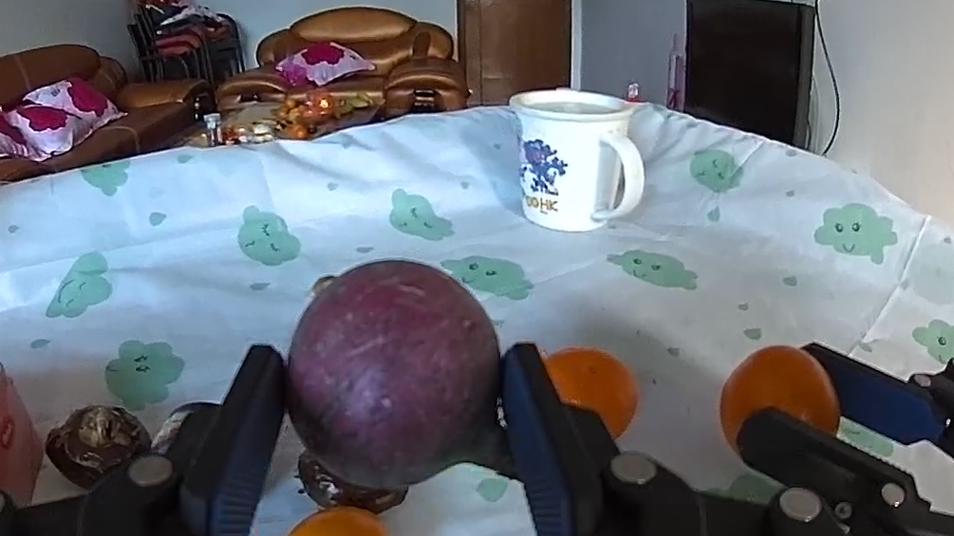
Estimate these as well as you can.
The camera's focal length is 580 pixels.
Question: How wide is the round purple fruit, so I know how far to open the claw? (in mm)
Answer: about 42mm

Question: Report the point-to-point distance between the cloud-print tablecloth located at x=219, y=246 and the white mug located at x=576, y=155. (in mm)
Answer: about 275mm

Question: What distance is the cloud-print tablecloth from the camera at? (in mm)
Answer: about 424mm

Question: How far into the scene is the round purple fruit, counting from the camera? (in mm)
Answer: about 102mm

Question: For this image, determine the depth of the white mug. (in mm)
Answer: about 412mm

